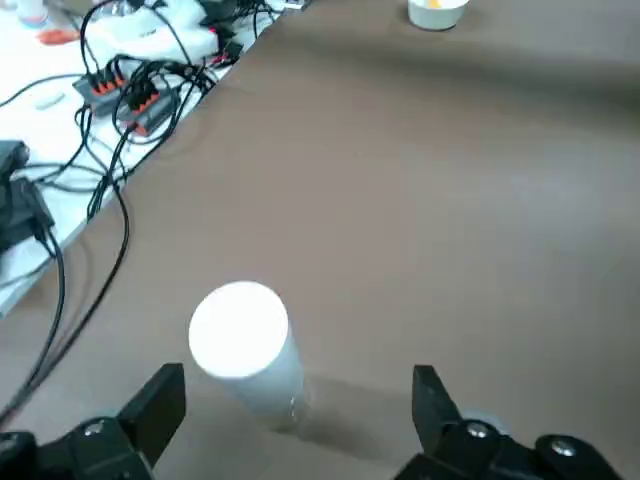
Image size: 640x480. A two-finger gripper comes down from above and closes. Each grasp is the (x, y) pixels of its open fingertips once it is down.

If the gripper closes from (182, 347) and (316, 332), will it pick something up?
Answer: Yes

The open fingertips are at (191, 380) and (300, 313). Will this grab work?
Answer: Yes

